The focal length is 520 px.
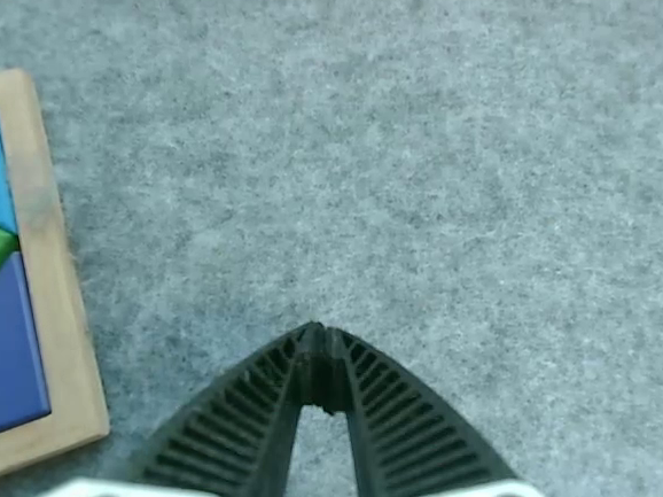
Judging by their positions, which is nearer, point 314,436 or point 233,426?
point 233,426

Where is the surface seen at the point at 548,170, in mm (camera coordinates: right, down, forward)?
(74, -26, 172)

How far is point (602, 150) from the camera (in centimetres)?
17.4

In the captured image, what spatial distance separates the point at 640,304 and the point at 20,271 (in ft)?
0.604

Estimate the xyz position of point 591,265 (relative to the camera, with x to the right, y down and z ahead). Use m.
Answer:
(0.083, 0.005, 0.161)

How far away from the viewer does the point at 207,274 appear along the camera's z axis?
15.9 cm

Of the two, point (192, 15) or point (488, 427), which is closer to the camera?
point (488, 427)

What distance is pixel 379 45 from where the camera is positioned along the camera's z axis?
18.6 centimetres

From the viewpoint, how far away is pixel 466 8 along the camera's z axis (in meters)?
0.192

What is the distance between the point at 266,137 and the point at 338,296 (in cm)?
6.0

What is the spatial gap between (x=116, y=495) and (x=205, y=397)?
2.5 centimetres

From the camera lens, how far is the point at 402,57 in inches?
7.28

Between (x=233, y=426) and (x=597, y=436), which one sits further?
(x=597, y=436)

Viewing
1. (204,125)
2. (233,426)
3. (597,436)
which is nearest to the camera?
(233,426)

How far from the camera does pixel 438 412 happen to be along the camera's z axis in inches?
3.66

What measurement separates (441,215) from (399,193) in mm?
15

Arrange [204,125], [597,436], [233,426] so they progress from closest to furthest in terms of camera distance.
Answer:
[233,426] → [597,436] → [204,125]

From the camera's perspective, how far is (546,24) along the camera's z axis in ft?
0.623

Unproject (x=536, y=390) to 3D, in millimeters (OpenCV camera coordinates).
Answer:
(60, 42, 150)

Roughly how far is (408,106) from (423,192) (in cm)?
3.3

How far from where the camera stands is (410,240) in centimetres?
16.4

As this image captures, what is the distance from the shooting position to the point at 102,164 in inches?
6.72

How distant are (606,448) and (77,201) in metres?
0.174
